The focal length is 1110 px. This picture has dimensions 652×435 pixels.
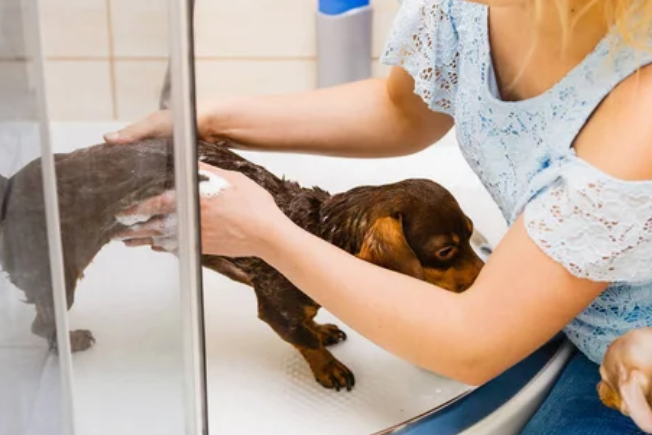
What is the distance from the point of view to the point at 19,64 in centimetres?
82

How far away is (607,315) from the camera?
1152mm

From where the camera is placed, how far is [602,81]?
102 cm

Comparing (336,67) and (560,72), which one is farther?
(336,67)

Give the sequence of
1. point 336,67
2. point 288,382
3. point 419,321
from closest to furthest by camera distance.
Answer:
point 419,321, point 288,382, point 336,67

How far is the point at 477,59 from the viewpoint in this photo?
1180mm

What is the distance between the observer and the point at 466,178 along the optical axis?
1633mm

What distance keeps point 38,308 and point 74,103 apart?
17 cm

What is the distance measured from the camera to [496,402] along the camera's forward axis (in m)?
1.18

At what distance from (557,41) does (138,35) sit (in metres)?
0.43

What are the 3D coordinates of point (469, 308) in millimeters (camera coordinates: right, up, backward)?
(135, -86, -1042)

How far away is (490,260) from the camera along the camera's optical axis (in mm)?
1043

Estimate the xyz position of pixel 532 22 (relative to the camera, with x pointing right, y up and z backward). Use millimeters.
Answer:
(205, 193, -1098)

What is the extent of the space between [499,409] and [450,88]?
1.21 feet

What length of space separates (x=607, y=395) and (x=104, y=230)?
503 millimetres

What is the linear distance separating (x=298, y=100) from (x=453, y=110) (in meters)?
0.22

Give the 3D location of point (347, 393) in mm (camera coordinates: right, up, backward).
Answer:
(25, -200, -1248)

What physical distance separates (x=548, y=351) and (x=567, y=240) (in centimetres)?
31

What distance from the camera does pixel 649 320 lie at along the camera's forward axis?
1.14 metres

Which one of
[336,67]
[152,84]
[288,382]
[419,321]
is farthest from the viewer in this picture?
[336,67]

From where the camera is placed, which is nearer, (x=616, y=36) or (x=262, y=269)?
(x=616, y=36)

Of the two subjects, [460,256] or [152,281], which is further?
[460,256]

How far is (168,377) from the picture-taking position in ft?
3.09
